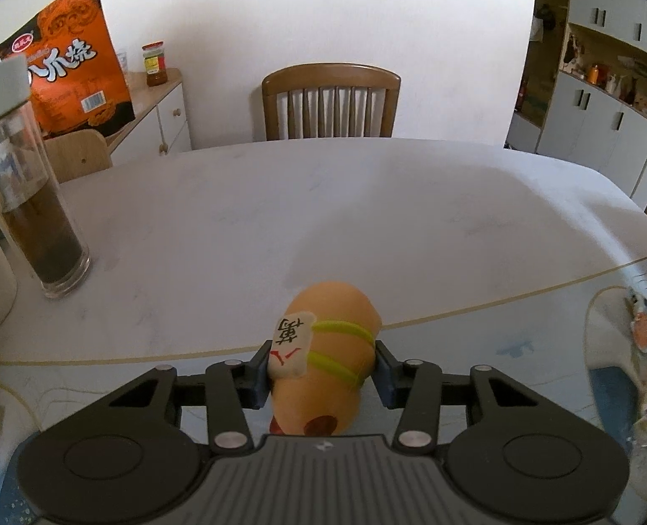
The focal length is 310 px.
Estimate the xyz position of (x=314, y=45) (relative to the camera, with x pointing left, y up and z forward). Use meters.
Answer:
(0.026, 0.675, 0.801)

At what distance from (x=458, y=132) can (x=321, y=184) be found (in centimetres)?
99.8

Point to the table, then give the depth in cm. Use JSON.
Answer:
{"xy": [285, 212], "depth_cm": 29.1}

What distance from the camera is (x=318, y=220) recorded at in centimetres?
28.3

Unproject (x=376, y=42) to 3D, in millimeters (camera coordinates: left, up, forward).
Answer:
(-170, 704, 813)

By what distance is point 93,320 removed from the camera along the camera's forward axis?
195 mm

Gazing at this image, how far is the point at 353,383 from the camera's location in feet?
0.366

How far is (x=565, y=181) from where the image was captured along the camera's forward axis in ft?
1.321

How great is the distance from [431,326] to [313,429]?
0.419 ft

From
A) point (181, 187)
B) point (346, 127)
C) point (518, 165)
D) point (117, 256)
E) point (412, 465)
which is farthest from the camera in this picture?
point (346, 127)

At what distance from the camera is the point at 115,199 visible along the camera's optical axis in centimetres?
31.4

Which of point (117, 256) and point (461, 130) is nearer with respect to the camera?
point (117, 256)

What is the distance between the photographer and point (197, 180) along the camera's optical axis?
0.335 meters

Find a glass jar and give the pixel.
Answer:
[37,212]

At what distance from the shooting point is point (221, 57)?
30.80 inches

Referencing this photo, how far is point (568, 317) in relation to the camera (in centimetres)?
20.7

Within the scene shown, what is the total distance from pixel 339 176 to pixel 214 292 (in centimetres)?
19.7

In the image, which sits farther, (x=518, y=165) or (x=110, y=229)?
(x=518, y=165)

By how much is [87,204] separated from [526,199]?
0.561 meters
